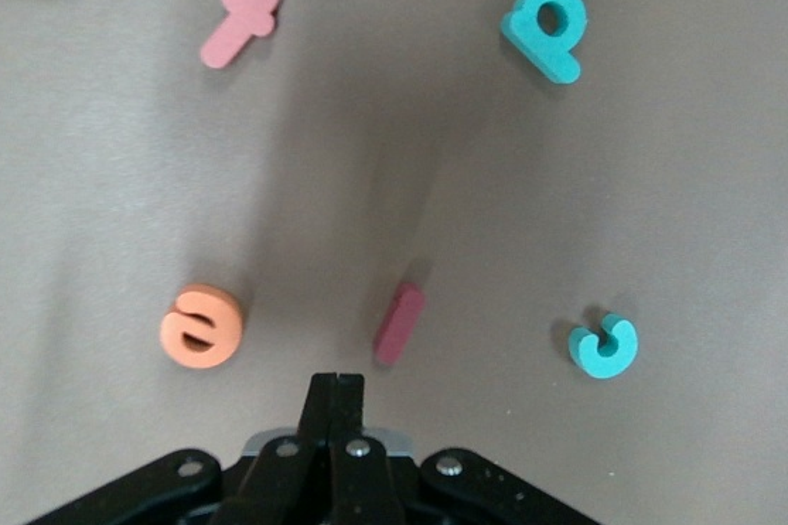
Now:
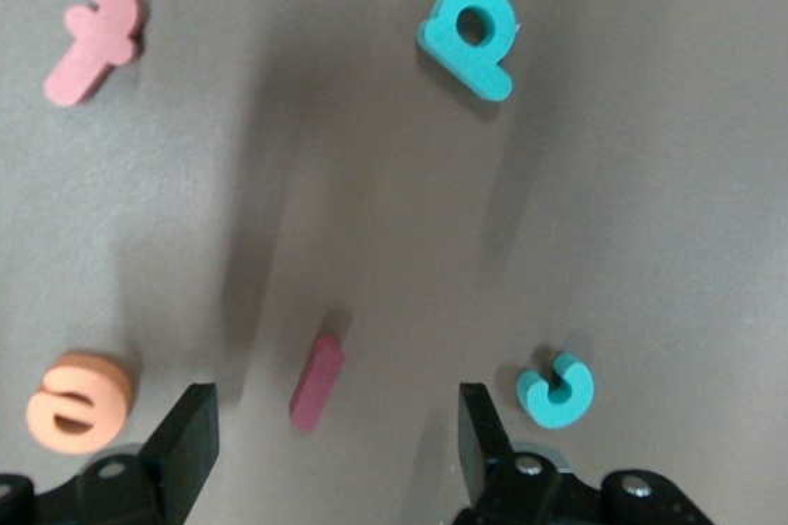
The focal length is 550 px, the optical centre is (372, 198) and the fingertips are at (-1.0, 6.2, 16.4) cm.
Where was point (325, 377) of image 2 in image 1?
[406, 320]
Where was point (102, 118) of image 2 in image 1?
[239, 80]
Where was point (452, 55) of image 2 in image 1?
[531, 43]
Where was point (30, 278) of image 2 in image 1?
[168, 214]
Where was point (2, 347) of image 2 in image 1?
[141, 271]
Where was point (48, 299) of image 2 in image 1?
[181, 233]
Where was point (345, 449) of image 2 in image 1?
[418, 386]
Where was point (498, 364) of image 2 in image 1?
[553, 318]
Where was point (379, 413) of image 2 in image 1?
[449, 356]
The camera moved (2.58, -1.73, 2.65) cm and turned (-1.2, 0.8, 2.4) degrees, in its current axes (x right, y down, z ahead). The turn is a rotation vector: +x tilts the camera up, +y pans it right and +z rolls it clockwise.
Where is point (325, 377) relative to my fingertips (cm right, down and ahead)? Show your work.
Same point in image 1: (406, 320)
Lens distortion: small
With the camera's turn undone = (406, 320) rotated by (1.2, -0.8, -2.4) degrees = (403, 307)
Parallax in x = 403 - 325 = 78 px
Pixels from centre = 403 - 372 = 31 px
Depth = (focal length * move right - pixels from centre * move ahead) / parallax = (550 * 2.58 - 31 * 2.65) / 78 = (1419 - 82.15) / 78 = 1336.85 / 78 = 17.1 cm
Right of the camera = (x - centre x) * depth / focal length = (325 - 372) * 17.1 / 550 = -1.5 cm
Down from the camera = (y - centre y) * depth / focal length = (377 - 198) * 17.1 / 550 = 5.6 cm
Offset = (right, down, depth) - fingertips = (-1.5, 5.6, 17.1) - (-1.0, 6.2, 16.4) = (-0.5, -0.6, 0.7) cm
Between the fingers? maybe
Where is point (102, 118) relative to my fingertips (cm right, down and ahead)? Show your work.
Same point in image 1: (239, 80)
Lens distortion: small
With the camera's turn undone = (239, 80) rotated by (1.2, -0.8, -2.4) degrees = (225, 73)
Parallax in x = 225 - 102 = 123 px
Pixels from centre = 225 - 372 = -147 px
Depth = (focal length * move right - pixels from centre * move ahead) / parallax = (550 * 2.58 - (-147) * 2.65) / 123 = (1419 - (-389.55)) / 123 = 1808.55 / 123 = 14.7 cm
Right of the camera = (x - centre x) * depth / focal length = (102 - 372) * 14.7 / 550 = -7.2 cm
Down from the camera = (y - centre y) * depth / focal length = (118 - 198) * 14.7 / 550 = -2.1 cm
Offset = (right, down, depth) - fingertips = (-7.2, -2.1, 14.7) - (-1.0, 6.2, 16.4) = (-6.2, -8.3, -1.7) cm
Between the fingers? no
